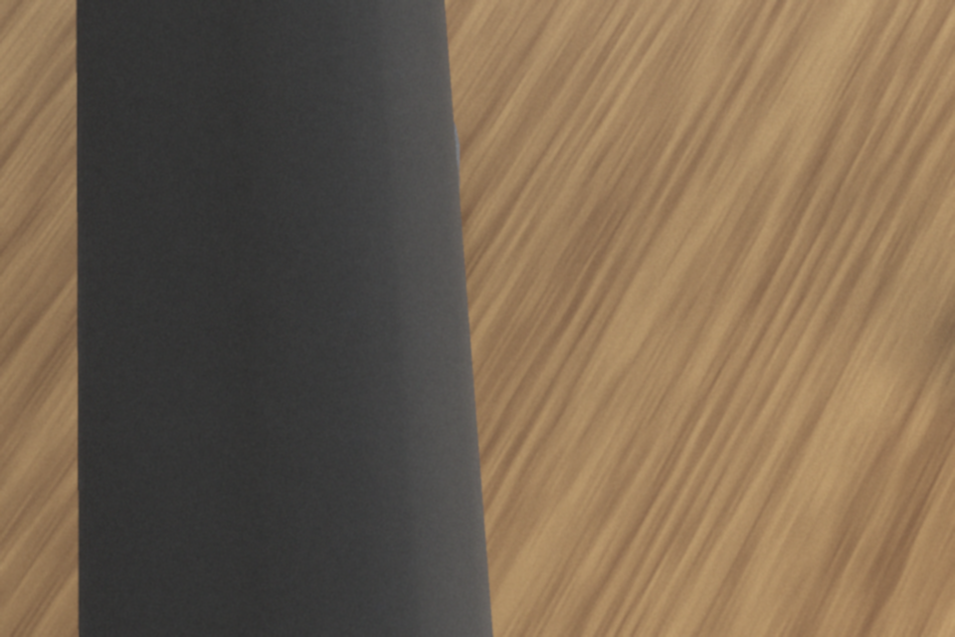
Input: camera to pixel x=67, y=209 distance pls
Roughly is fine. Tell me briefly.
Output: 101 cm, roughly.
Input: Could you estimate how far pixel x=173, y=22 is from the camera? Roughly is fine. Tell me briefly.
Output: About 37 cm.
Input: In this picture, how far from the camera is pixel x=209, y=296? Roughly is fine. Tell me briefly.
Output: Around 35 cm.
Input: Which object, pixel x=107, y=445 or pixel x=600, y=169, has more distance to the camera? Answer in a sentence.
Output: Pixel x=600, y=169 is further.
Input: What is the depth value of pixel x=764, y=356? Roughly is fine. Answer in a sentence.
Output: It's roughly 98 cm from the lens.
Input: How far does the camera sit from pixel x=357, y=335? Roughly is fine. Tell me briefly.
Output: Around 35 cm.
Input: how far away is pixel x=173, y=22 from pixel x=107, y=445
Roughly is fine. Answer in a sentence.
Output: I get 6 cm.
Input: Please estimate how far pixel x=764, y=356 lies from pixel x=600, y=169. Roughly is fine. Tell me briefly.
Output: Around 11 cm.
